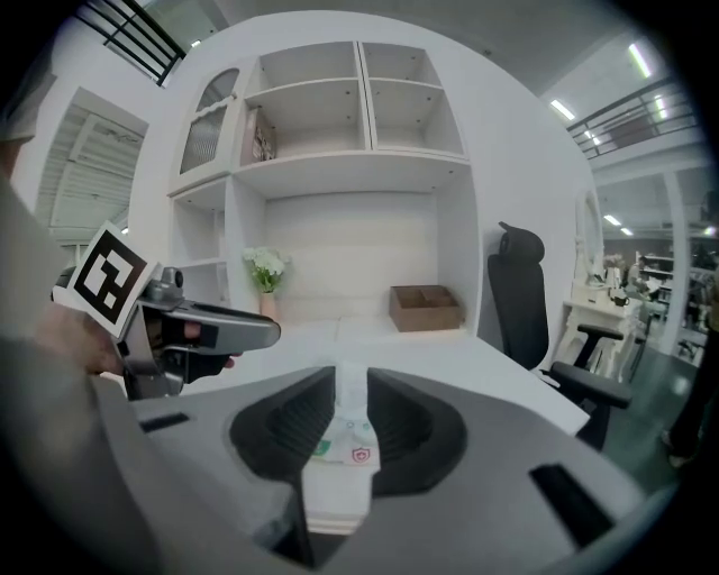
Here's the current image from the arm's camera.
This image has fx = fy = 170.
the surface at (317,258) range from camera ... 64 centimetres.
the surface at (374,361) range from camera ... 35 centimetres.
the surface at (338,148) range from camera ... 56 centimetres.
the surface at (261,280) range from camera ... 50 centimetres.
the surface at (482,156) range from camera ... 55 centimetres.
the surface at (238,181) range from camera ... 40 centimetres.
